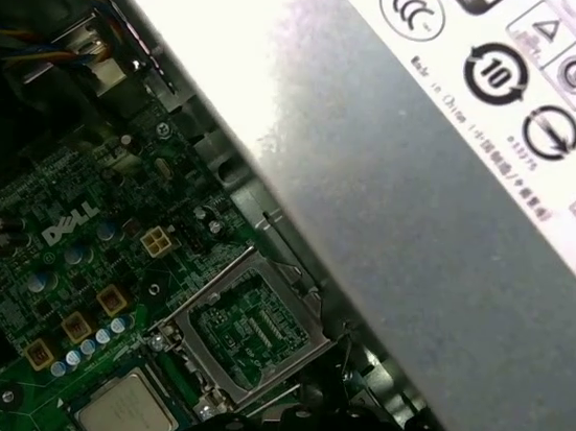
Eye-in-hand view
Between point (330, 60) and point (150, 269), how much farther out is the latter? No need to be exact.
5 inches
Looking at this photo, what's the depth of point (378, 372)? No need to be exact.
7 inches
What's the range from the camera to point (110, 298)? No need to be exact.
7 inches
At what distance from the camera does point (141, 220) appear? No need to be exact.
7 inches
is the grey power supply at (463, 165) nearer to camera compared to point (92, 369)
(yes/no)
yes
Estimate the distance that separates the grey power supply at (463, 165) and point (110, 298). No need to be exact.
6 inches
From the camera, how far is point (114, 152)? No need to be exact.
7 inches
